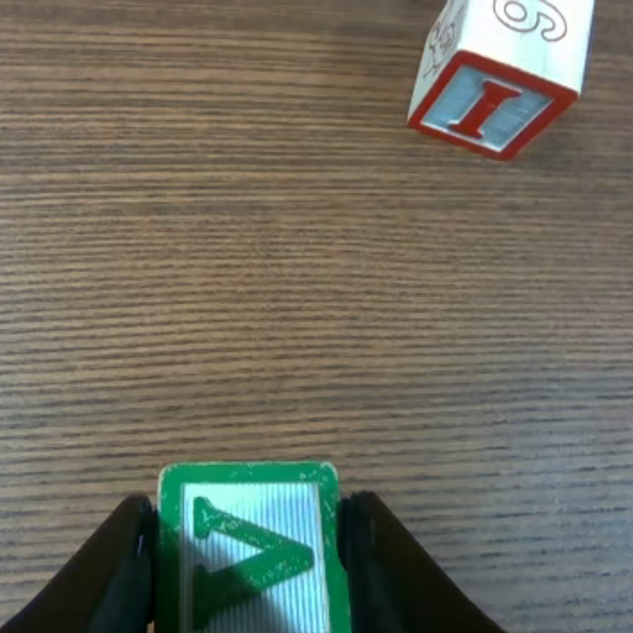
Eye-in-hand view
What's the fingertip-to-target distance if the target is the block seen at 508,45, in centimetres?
~11.4 cm

